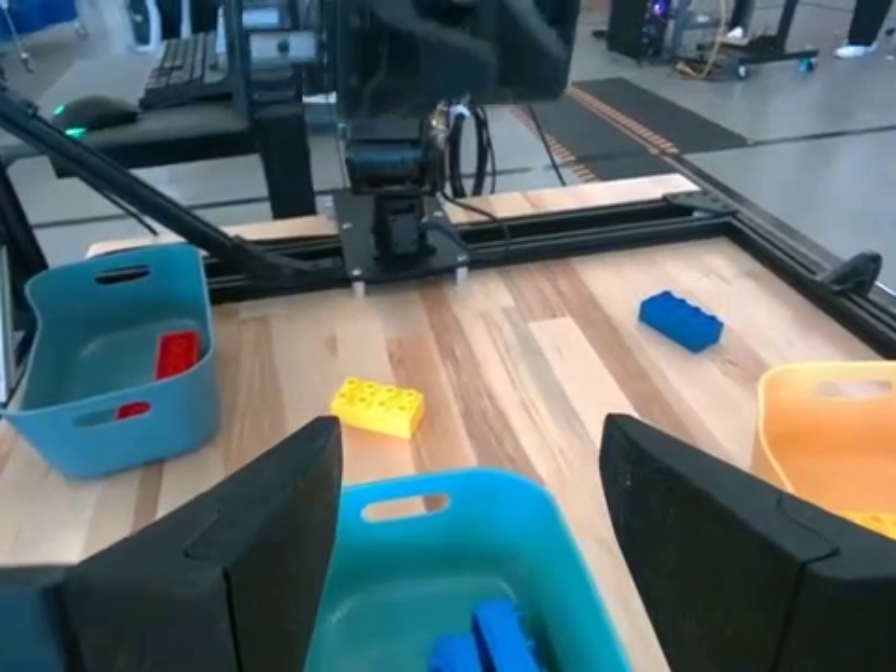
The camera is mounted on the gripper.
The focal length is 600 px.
- Tell me the distance from the viewpoint to the teal bin at pixel (x=428, y=508). Give it in metres. Roughly is fine. Format: JSON
- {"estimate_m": 0.34}
- Gripper-to-teal bin at pixel (x=428, y=508) alignment offset, please. Give it in metres. Roughly is fine. Format: JSON Count right and down as positive.
- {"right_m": 0.00, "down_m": 0.15}
